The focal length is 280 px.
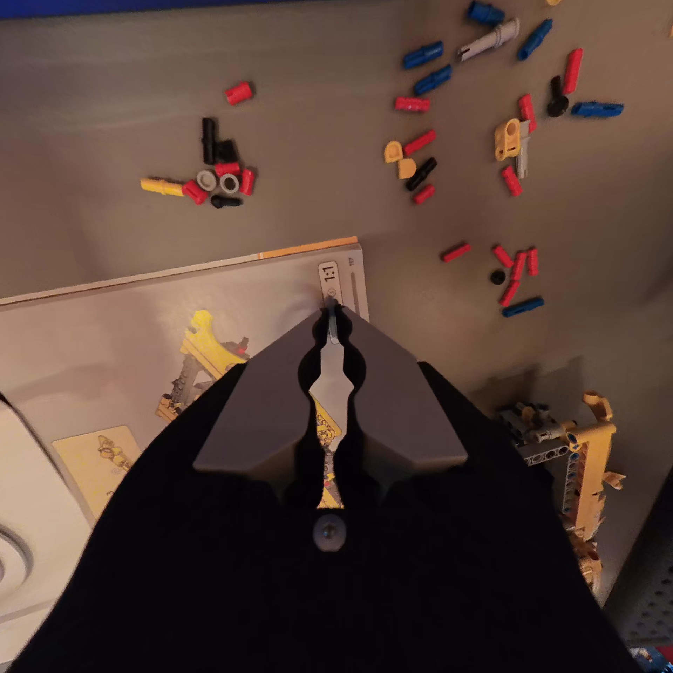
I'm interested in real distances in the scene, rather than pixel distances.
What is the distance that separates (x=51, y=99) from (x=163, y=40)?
4.8 cm

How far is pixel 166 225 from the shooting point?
12.9cm

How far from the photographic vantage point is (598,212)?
0.159 metres

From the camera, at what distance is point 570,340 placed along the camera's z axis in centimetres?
19.0

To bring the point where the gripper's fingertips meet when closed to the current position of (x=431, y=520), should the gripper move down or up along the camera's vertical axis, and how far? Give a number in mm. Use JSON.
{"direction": "down", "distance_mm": 48}

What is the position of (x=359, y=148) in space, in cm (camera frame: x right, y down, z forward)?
(1.1, -8.6, 13.0)

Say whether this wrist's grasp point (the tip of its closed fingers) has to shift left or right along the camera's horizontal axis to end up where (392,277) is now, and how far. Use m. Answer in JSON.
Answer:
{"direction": "right", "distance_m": 0.031}

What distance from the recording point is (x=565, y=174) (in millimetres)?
149

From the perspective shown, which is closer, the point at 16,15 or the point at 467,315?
the point at 16,15

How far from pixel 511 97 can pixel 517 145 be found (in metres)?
0.021

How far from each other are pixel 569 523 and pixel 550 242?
0.603ft

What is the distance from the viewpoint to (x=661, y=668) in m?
2.580

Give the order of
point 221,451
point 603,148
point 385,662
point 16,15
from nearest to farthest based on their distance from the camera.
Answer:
point 385,662 < point 221,451 < point 16,15 < point 603,148

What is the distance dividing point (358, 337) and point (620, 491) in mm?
335

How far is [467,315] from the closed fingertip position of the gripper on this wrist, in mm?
81

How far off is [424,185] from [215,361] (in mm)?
142

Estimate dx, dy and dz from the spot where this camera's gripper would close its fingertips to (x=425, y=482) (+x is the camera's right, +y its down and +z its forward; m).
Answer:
(0.020, 0.046, -0.091)

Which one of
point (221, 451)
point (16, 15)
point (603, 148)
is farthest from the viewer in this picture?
point (603, 148)

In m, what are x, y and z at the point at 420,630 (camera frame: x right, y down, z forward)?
(0.012, 0.041, 0.040)

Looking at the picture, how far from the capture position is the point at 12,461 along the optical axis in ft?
0.509

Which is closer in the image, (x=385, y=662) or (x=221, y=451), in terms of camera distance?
(x=385, y=662)

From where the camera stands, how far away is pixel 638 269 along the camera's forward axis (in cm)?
17.7

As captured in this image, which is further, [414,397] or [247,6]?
[247,6]

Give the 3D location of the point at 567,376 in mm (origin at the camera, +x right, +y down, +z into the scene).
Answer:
(165, 28, 202)

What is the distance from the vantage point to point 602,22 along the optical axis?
0.126m

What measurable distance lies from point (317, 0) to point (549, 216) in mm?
147

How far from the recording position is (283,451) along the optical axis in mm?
67
